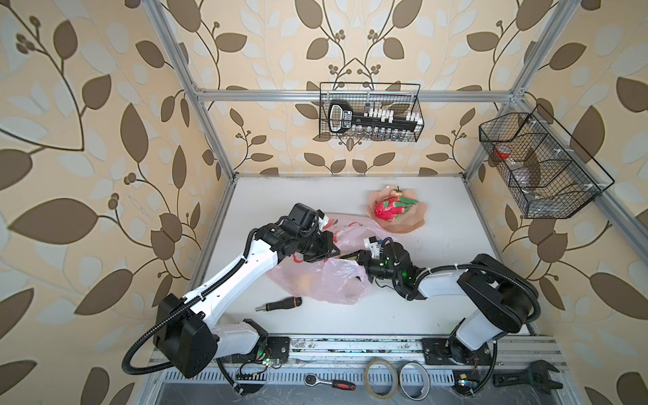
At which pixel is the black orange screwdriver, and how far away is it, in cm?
(294, 301), 81.9 cm
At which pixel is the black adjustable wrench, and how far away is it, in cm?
(535, 375), 70.7 cm
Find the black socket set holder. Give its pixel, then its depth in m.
(343, 117), 0.856 m
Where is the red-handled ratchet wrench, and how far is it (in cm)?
(310, 379), 69.5 cm
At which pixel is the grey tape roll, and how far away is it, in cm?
(425, 375), 71.5 cm
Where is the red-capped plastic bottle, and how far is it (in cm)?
(525, 164), 84.0 cm
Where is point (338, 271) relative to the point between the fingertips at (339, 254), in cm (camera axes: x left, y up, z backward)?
0.5, -3.6, 5.4
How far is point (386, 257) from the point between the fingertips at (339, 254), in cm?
14.5
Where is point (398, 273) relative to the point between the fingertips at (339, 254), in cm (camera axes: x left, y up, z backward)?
-16.5, -4.0, 6.2
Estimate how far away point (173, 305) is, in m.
0.41
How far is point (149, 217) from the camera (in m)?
0.74
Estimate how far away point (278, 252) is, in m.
0.53
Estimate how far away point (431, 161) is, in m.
1.20
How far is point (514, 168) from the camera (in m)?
0.71
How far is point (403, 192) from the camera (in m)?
1.09
